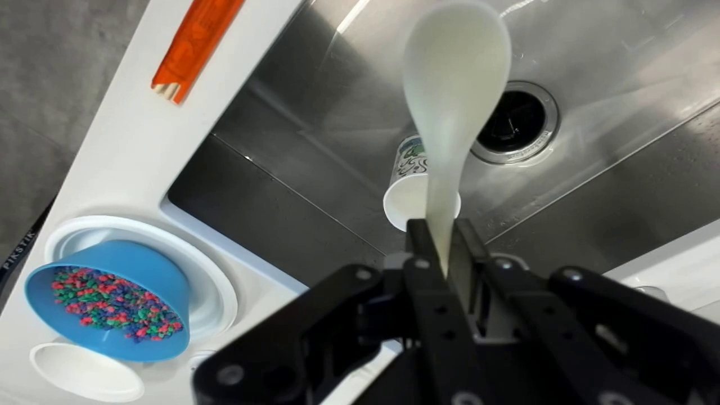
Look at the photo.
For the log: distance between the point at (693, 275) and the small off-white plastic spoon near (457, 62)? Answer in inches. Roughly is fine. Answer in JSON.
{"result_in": 16}
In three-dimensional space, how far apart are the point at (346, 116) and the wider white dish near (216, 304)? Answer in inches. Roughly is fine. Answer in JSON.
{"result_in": 11}
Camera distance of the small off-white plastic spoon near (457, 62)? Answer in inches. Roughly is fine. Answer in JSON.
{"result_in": 6}
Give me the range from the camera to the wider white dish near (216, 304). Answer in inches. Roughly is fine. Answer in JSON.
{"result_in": 20}
